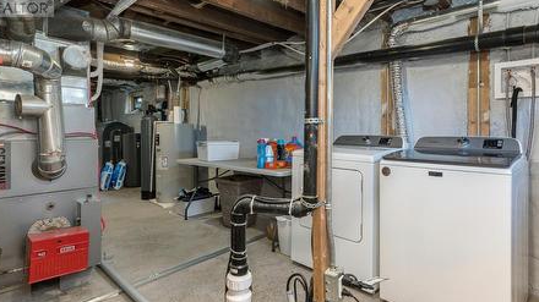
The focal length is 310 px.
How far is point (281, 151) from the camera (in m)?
3.451
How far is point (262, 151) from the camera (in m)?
3.305
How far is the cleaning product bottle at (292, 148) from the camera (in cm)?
337.1
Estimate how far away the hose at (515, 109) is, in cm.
228.9
